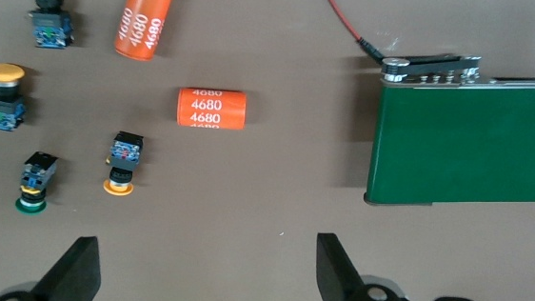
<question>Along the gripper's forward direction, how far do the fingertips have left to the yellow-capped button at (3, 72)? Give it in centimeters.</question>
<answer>approximately 27.6 cm</answer>
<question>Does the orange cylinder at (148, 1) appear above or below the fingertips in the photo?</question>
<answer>above</answer>
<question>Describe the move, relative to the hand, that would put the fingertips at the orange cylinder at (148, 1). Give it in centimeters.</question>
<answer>left by 8.0 cm, up by 15.0 cm, forward by 24.3 cm</answer>
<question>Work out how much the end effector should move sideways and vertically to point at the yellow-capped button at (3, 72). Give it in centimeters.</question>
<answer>left by 26.3 cm, up by 7.4 cm</answer>
